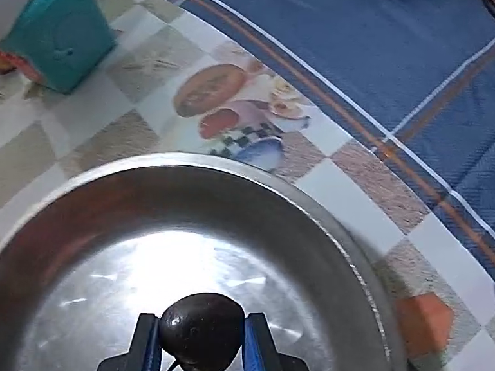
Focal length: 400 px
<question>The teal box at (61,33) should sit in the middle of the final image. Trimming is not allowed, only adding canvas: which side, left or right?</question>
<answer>left</answer>
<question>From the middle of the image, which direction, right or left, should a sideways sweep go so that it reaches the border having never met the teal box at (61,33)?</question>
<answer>right</answer>
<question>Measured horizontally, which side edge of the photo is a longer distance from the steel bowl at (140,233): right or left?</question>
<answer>right</answer>
